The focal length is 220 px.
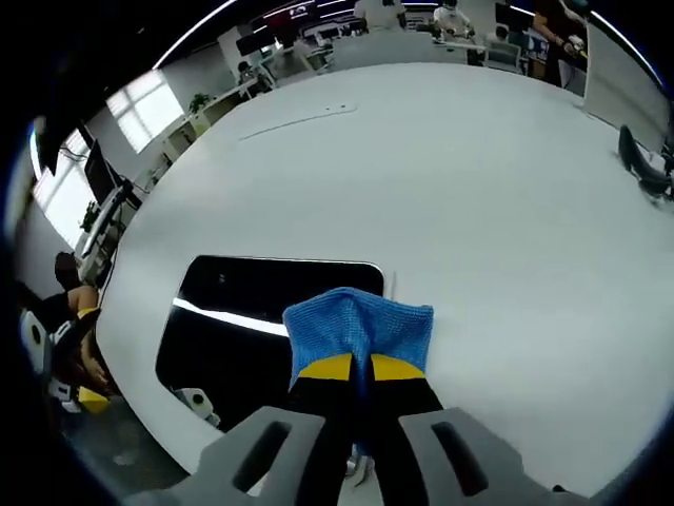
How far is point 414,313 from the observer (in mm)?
108

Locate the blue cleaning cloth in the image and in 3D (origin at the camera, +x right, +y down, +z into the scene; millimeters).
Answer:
[360, 320], at (6, 34, 114)

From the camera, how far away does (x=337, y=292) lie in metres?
0.125

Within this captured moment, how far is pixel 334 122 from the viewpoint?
35.0cm

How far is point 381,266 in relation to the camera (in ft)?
0.552

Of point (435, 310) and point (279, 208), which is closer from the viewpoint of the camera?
point (435, 310)

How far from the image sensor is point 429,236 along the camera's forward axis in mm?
174

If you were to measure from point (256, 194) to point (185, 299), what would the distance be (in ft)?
0.531

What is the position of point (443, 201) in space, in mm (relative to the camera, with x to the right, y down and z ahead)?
(90, -52, 191)

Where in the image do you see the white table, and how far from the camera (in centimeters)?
(474, 179), 20.0 centimeters

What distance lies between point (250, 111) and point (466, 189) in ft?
2.703

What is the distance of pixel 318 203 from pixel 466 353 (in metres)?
0.192

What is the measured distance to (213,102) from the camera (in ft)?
8.622

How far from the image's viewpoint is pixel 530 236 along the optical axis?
0.493 ft

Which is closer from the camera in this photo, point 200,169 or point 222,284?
point 222,284

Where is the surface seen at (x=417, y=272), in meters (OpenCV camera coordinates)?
(0.051, 0.012, 0.160)

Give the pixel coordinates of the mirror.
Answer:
[248,327]

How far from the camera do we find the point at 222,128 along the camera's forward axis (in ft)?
2.038

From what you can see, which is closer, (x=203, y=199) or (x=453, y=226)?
(x=453, y=226)

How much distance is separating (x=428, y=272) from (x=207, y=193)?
14.57 inches
